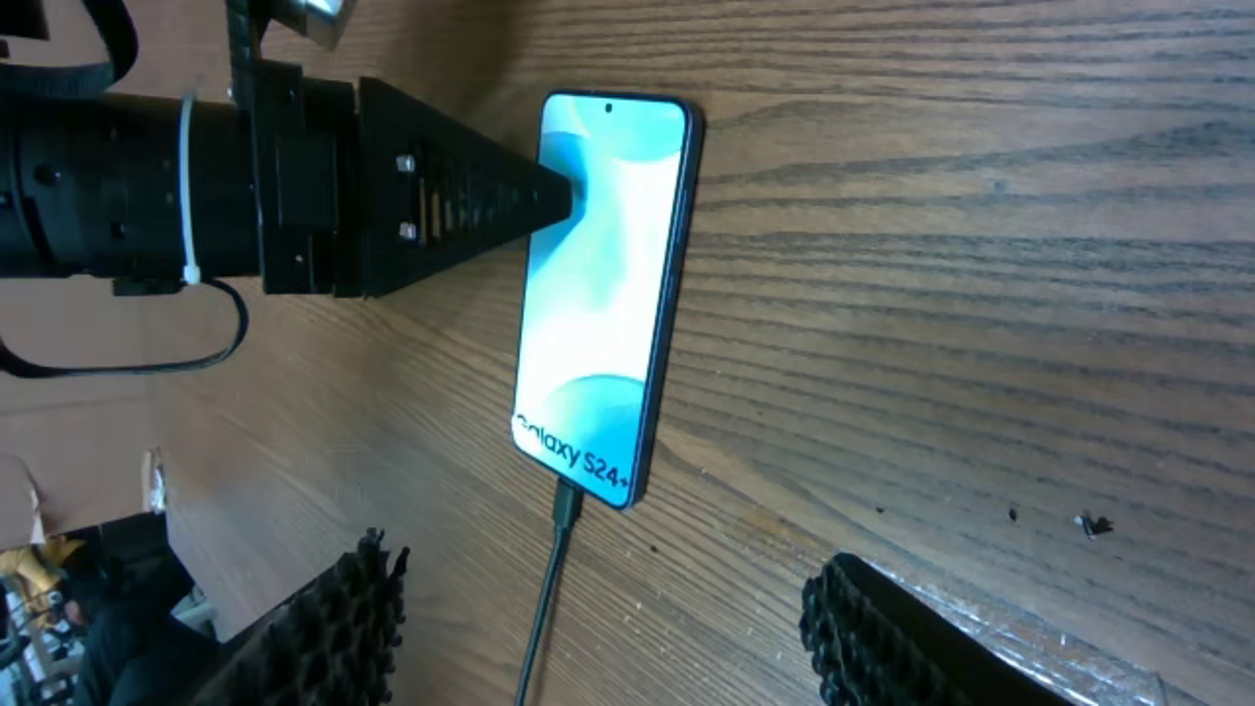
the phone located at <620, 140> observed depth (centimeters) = 23
